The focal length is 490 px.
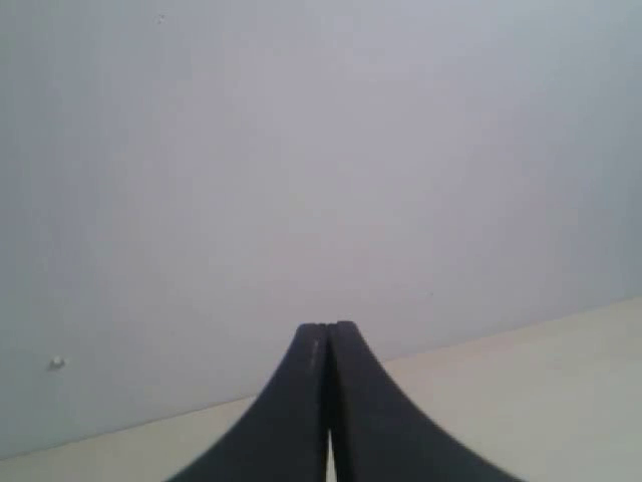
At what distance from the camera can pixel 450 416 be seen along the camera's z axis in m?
0.544

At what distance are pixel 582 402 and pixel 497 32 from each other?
42.8cm

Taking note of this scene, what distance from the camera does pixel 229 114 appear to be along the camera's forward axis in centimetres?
63.2

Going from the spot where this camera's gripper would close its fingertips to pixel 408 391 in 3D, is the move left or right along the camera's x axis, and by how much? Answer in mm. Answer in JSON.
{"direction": "right", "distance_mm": 109}

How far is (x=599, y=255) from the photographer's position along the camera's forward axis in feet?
2.195

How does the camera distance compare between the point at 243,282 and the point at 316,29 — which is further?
the point at 243,282

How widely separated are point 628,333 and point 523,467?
0.873ft

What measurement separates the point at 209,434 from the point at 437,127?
491 millimetres

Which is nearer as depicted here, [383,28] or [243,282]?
[383,28]

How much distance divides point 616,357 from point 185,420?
1.810 feet

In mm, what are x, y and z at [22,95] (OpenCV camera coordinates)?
(-375, -160, 631)

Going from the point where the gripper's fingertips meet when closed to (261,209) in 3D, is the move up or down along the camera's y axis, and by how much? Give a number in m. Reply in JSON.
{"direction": "up", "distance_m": 0.052}

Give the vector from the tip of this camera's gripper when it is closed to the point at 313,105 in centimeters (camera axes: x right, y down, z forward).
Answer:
(-0.9, -18.2, 50.8)

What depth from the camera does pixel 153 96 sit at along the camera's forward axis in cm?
62.9

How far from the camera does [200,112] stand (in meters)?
0.632

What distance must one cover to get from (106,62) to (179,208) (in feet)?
0.655

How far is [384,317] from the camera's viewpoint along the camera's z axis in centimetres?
69.4

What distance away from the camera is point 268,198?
65.7 centimetres

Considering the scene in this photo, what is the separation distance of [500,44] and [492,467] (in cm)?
63.0

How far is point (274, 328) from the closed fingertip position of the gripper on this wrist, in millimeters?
596

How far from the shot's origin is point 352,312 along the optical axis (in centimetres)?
69.3

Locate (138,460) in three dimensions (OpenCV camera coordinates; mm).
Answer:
(-226, 298, 627)

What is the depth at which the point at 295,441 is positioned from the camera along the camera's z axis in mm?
71

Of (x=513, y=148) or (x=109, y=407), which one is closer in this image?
(x=513, y=148)

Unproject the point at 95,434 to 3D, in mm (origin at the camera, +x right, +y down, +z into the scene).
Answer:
(-332, 314, 743)
